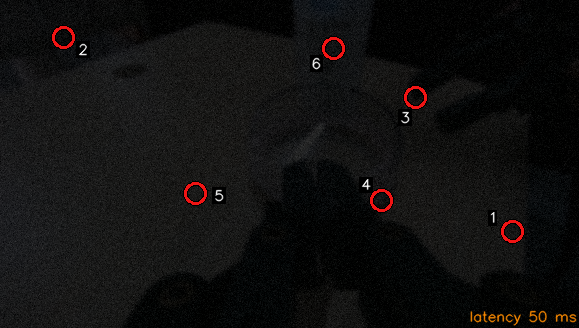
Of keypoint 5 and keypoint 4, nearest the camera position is keypoint 4.
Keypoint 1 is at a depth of 23.6 centimetres.
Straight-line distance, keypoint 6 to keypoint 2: 153.8 centimetres.
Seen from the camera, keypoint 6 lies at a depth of 26.9 centimetres.
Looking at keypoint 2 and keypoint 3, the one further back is keypoint 2.
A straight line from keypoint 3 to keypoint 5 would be 23.8 centimetres long.
